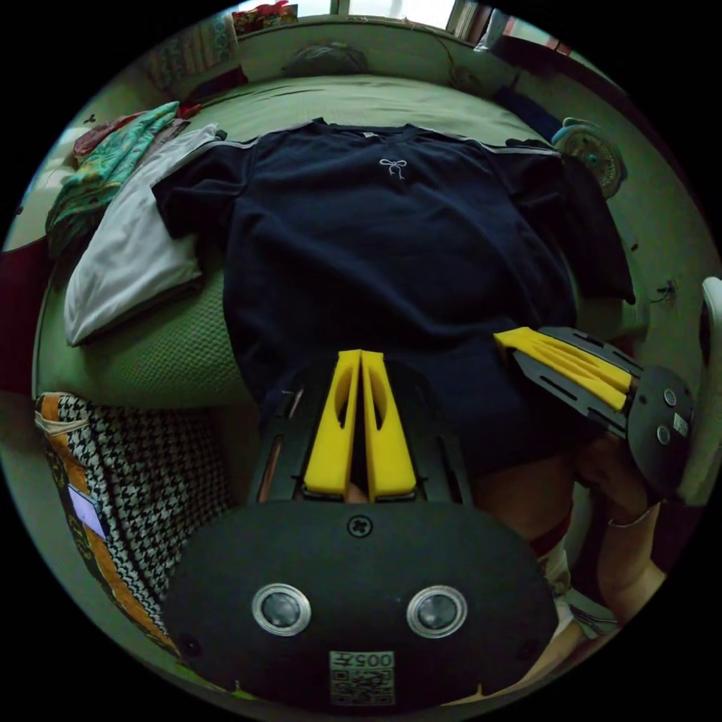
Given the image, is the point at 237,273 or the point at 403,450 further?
the point at 237,273

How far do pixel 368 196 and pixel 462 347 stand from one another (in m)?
0.191

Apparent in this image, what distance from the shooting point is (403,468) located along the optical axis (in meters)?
0.067

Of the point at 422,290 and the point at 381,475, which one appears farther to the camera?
the point at 422,290

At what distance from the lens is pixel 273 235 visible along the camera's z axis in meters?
0.165

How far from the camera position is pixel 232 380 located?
192mm

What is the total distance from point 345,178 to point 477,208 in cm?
16.7

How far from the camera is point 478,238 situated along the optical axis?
18.6 cm

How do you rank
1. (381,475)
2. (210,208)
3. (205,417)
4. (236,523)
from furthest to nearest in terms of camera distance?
(205,417) → (210,208) → (381,475) → (236,523)

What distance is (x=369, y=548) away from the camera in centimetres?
4.2

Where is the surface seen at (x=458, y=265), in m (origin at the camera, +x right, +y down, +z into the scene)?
(0.094, -0.101, 0.186)

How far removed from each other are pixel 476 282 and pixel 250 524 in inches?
9.43

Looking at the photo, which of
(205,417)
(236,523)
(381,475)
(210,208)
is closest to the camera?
(236,523)

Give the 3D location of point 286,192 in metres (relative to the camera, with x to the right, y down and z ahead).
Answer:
(-0.088, -0.193, 0.178)

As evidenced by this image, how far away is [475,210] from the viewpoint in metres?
0.200

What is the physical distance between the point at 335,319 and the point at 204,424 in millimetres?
511

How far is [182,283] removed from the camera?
0.490 ft

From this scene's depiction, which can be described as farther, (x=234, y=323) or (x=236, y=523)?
(x=234, y=323)

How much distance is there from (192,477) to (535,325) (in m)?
0.666

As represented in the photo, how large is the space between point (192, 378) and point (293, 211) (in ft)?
0.669

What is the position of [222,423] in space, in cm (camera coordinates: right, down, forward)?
(-40.0, 16.0, 50.4)

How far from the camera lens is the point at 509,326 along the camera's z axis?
0.597 ft

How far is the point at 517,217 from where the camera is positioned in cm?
20.4
